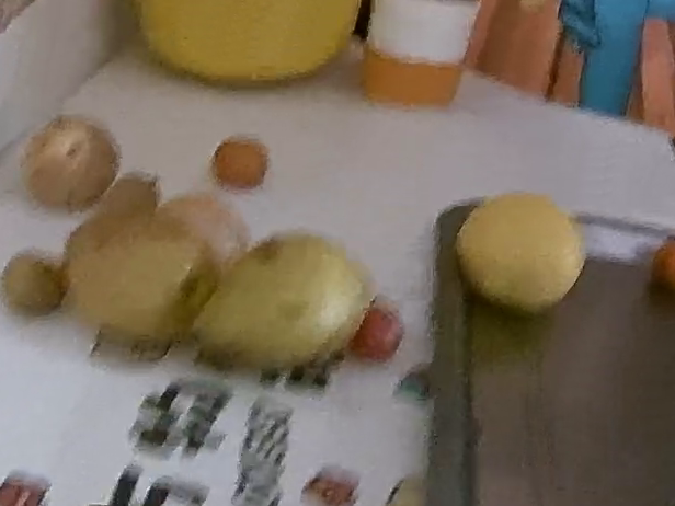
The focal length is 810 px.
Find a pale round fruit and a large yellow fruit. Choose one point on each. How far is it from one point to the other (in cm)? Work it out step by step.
Pale round fruit: at (67, 158), depth: about 39.0 cm
Large yellow fruit: at (518, 246), depth: about 38.9 cm
Gap across the image: about 23.3 cm
Depth gap = 39.0 - 38.9 = 0.1 cm
Straight-line distance = sqrt(gap across the image^2 + depth gap^2) = sqrt(23.3^2 + 0.1^2) = 23.3 cm
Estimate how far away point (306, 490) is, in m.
0.280
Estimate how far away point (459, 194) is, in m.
0.511
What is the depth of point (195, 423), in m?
0.297
